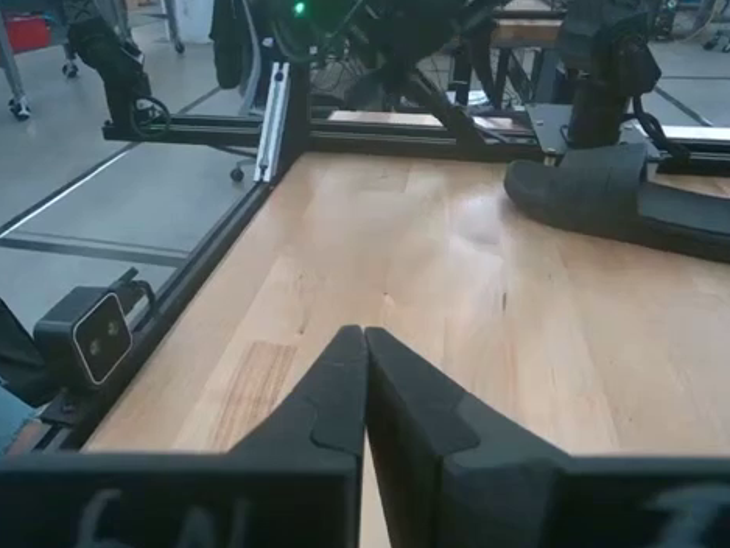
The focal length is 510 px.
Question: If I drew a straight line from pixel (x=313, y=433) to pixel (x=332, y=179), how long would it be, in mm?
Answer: Approx. 537 mm

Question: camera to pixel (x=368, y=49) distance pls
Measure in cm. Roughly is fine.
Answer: Approx. 47 cm

